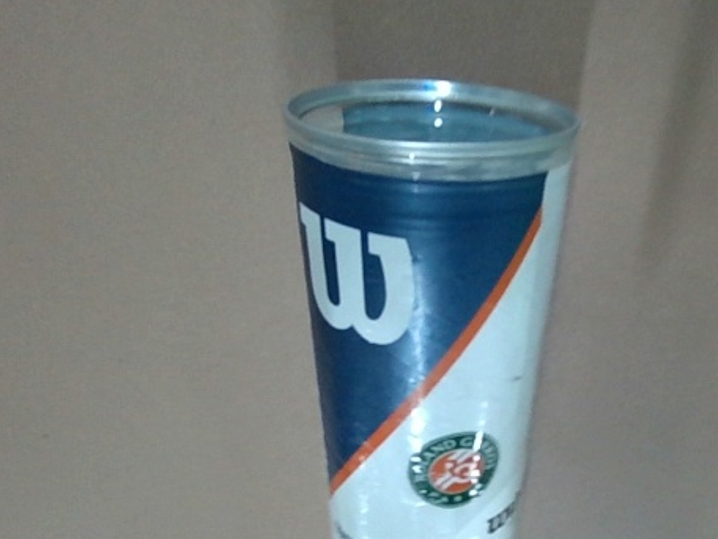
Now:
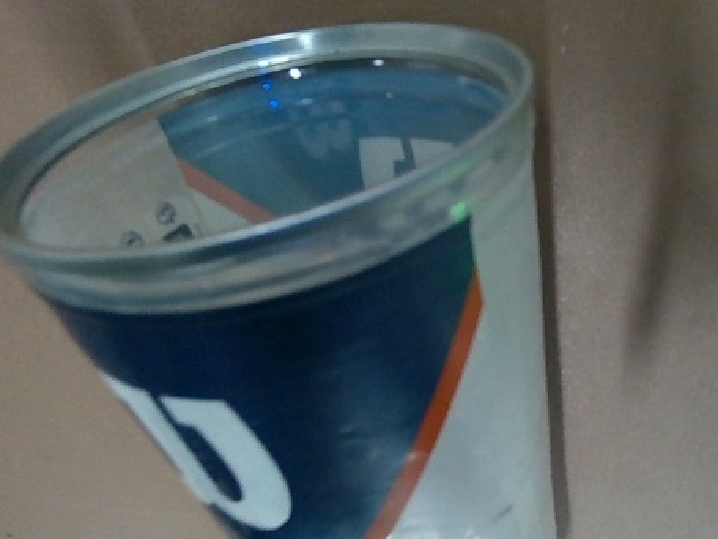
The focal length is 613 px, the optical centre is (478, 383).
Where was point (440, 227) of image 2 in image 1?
[530, 172]
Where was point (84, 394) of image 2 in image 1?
[180, 307]
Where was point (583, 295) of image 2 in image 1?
[567, 286]
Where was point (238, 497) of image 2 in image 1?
[379, 312]
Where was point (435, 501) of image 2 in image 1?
[486, 346]
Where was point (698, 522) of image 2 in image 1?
[620, 495]
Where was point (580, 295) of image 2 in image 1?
[565, 286]
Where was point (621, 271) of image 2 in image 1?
[594, 273]
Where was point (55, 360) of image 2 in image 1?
[172, 274]
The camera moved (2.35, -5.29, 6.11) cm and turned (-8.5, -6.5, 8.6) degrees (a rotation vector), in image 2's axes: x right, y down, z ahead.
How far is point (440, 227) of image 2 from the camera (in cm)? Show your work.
Same point in image 1: (530, 172)
Lens distortion: small
Corrected for the turn = (530, 172) rotated by (8.5, 6.5, -8.6) degrees = (565, 49)
Disparity in y = 49 − 227 = -178 px
Pixels from centre = 49 − 383 = -334 px
Depth = (focal length × move down − pixels from centre × move ahead) ÷ disparity = (613 × (-5.29) − (-334) × 6.11) ÷ (-178) = (-3242.77 − (-2040.74)) ÷ (-178) = -1202.03 ÷ (-178) = 6.8 cm
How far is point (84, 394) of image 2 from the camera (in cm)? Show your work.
Same point in image 1: (180, 307)
Lens distortion: small
Corrected for the turn = (180, 307) rotated by (8.5, 6.5, -8.6) degrees = (241, 258)
Disparity in x = 241 − 84 = 157 px
Pixels from centre = 241 − 478 = -237 px
Depth = (focal length × move right − pixels from centre × move ahead) ÷ disparity = (613 × 2.35 − (-237) × 6.11) ÷ 157 = (1440.55 − (-1448.07)) ÷ 157 = 2888.62 ÷ 157 = 18.4 cm
